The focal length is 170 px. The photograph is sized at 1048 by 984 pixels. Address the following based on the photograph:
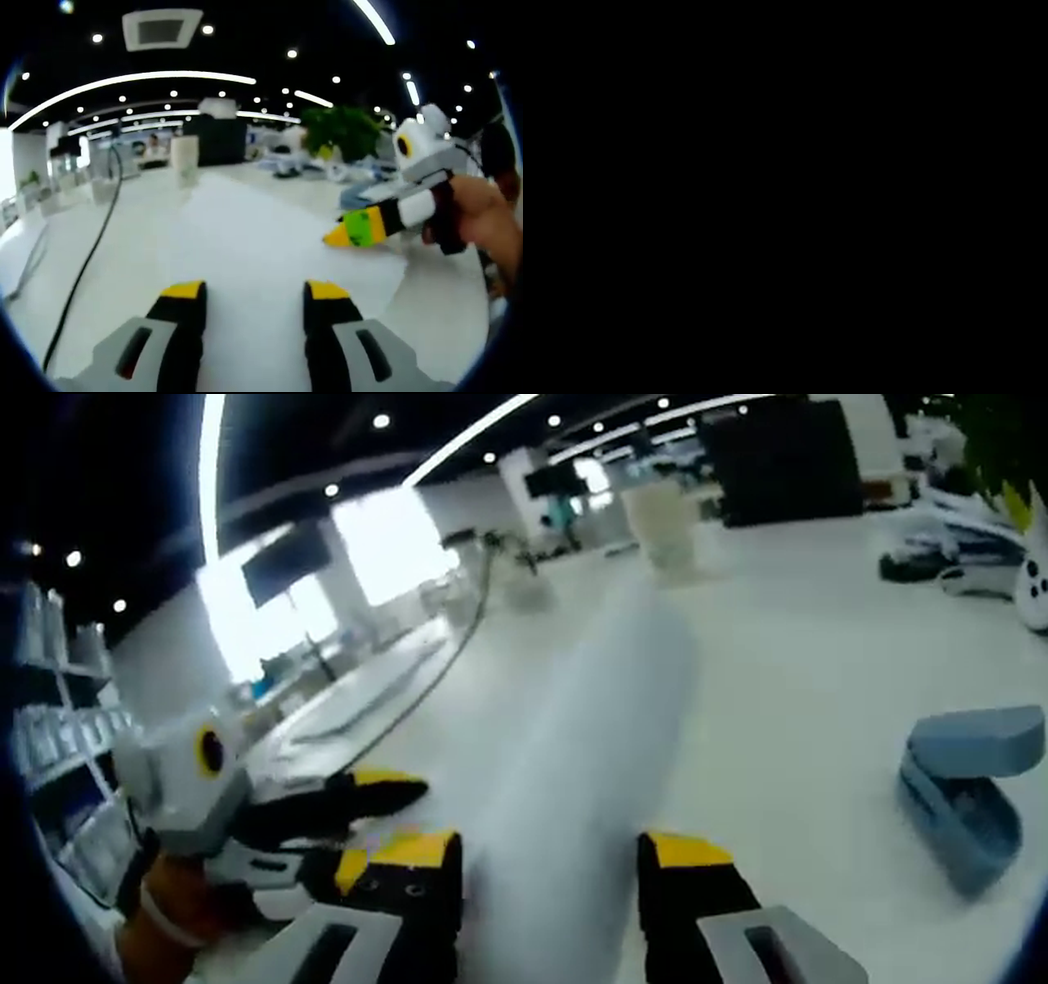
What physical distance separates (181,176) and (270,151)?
0.82 metres

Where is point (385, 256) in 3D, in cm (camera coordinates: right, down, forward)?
(13.9, 6.0, 14.6)

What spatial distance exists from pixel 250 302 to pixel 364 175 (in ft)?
1.67

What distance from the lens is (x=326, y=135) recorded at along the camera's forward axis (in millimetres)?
524

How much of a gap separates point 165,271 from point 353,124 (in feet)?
2.05

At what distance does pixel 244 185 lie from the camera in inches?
17.15

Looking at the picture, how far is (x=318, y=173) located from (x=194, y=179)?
42.2cm

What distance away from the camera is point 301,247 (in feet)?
0.58

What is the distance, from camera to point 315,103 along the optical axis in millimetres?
4954

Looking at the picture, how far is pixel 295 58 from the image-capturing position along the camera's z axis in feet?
8.95

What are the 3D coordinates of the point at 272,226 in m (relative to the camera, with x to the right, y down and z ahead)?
(0.020, 0.032, 0.227)

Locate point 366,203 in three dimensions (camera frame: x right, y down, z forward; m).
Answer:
(0.182, 0.001, 0.252)

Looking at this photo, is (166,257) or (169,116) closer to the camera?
(166,257)

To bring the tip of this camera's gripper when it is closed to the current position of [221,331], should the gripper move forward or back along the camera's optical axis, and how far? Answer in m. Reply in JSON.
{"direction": "back", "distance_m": 0.039}

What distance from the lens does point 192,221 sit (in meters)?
0.24

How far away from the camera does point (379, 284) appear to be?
11.2 cm

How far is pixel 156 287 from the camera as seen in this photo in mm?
114

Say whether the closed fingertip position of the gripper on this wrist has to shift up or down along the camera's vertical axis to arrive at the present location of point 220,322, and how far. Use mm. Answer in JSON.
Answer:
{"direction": "down", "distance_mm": 28}

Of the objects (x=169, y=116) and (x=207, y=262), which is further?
(x=169, y=116)

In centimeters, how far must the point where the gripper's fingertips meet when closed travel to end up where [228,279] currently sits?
2.8

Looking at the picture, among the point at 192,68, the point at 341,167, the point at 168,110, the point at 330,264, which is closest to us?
the point at 330,264

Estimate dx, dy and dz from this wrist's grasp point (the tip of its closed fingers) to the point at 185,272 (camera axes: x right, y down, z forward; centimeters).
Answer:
(-6.2, 1.2, 1.2)

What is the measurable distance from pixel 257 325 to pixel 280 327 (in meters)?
0.01

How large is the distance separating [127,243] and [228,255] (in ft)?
0.44

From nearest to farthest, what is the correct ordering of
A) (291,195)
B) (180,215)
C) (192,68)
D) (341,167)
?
(180,215), (291,195), (341,167), (192,68)

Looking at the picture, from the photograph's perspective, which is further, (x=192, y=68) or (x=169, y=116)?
(x=169, y=116)

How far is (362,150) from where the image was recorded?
0.47 meters
